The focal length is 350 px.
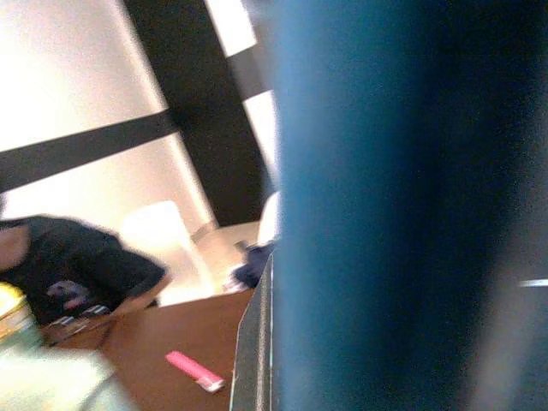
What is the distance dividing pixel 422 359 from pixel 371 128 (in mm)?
42

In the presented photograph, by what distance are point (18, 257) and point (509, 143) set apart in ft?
3.468

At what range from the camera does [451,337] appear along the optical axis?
62mm

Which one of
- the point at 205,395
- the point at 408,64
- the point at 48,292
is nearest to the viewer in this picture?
the point at 408,64

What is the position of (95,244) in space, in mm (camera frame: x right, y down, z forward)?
(-469, 118, 925)

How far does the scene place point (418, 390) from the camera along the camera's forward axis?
2.50 inches

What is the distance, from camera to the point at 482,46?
2.04 inches

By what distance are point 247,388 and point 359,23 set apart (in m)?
0.065

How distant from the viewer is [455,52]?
2.04 inches

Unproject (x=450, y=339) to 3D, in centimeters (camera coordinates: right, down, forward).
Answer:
(3.2, 2.5, 6.2)

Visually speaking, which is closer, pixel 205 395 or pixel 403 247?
pixel 403 247

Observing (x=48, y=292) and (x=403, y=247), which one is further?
(x=48, y=292)

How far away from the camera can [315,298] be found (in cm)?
6.3

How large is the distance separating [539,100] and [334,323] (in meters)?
0.050

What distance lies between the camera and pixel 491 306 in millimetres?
62

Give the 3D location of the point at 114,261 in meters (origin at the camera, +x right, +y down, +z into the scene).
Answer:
(-0.416, 0.162, 0.919)

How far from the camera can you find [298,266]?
6.4 centimetres

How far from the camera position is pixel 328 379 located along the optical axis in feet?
0.211

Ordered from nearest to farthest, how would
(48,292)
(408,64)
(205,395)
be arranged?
(408,64) → (205,395) → (48,292)

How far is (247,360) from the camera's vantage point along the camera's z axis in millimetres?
69

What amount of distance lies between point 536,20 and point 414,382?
0.062 metres

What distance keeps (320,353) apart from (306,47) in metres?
0.054
